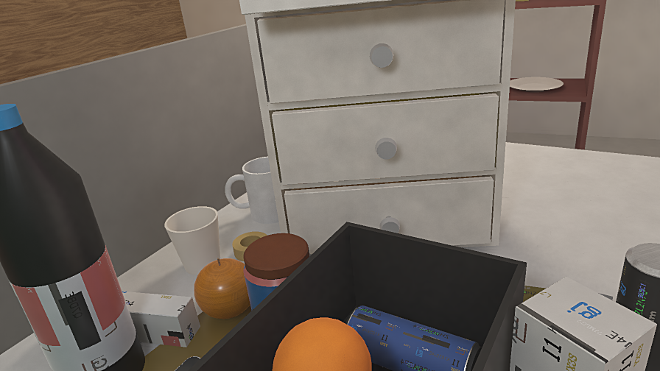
The can at (411, 343) has a depth from the camera of 18.2in.
The cup at (197, 241) has a depth from the camera of 26.2in.
The spot at (478, 337) has a depth from the camera of 20.2in.
The mug at (256, 191) has a depth from the camera of 31.2in.
